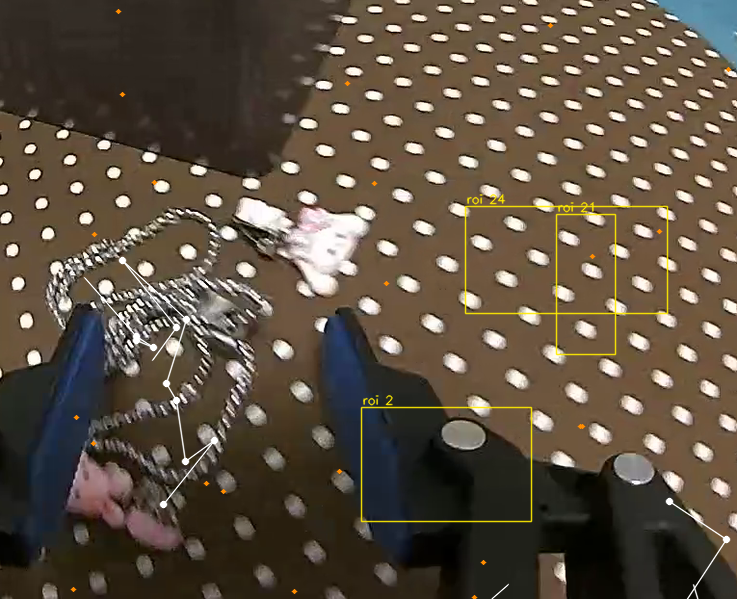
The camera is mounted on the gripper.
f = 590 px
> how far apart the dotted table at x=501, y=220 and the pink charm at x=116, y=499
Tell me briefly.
Estimated: 12.1 cm.
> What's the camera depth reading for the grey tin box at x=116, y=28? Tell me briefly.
About 12.2 cm from the camera.
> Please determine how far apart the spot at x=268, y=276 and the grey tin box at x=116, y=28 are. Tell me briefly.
Straight line: 7.4 cm.
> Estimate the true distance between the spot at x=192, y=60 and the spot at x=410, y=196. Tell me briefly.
Best guess: 7.1 cm.
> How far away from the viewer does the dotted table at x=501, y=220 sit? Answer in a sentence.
The dotted table at x=501, y=220 sits about 16.3 cm away.
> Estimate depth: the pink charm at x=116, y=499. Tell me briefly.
Maybe 12.1 cm.
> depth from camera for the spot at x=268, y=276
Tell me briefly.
Somewhere near 15.2 cm.
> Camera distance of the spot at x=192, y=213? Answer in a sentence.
I'd say 15.8 cm.
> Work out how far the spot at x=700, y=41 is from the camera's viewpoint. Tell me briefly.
Approximately 20.6 cm.
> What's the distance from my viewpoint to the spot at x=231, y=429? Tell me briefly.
13.4 cm, roughly.
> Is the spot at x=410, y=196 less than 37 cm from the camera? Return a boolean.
True
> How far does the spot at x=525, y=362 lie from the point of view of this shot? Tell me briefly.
Approximately 14.7 cm.
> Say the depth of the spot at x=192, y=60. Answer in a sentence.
The spot at x=192, y=60 sits about 12.6 cm away.
